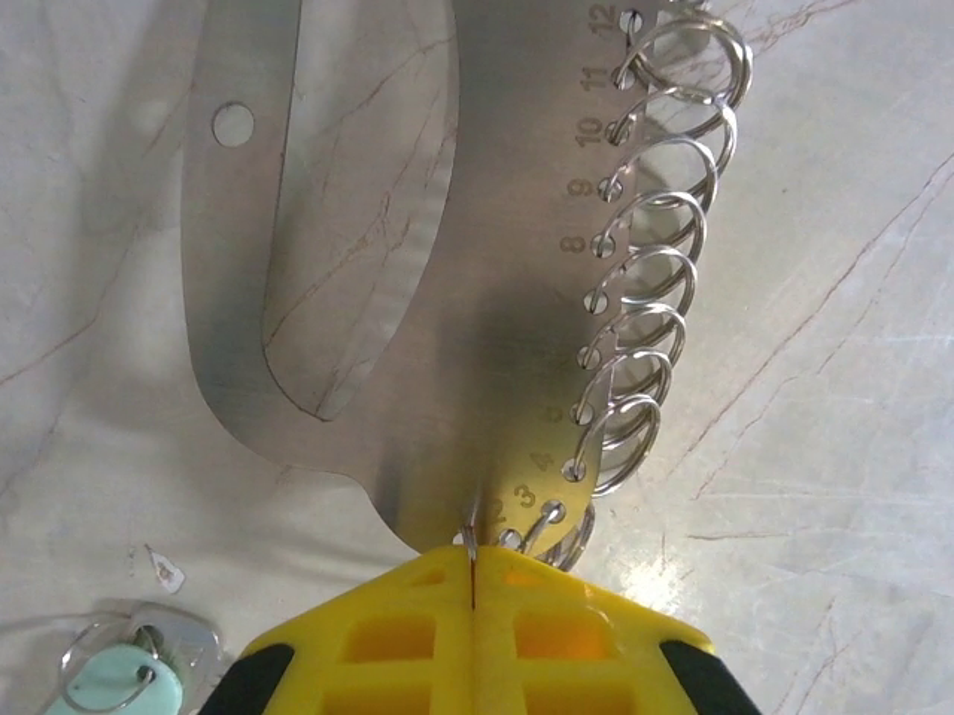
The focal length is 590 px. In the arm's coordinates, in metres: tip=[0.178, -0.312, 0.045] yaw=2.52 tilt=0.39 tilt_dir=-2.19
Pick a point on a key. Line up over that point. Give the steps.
Key: pixel (112, 685)
Spot straight below the gripper: (472, 533)
Offset right in the image ≈ -0.075 m
Offset up in the image ≈ -0.034 m
Image right, in the arm's axes = (cos(yaw), sin(yaw)) = (cos(2.52), sin(2.52)) = (-0.813, 0.582)
Image up, in the arm's axes = (-sin(yaw), cos(yaw)) = (-0.582, -0.813)
Move = offset right × image right + offset up × image up = -0.075 × (-0.813, 0.582) + (-0.034) × (-0.582, -0.813) = (0.081, -0.016) m
New position = tip + move = (0.178, -0.312) + (0.081, -0.016) = (0.259, -0.328) m
Length of the move = √(0.081² + (-0.016)²) = 0.083 m
Lined up to begin with (within 0.02 m)? 0.083 ≥ 0.02, so no
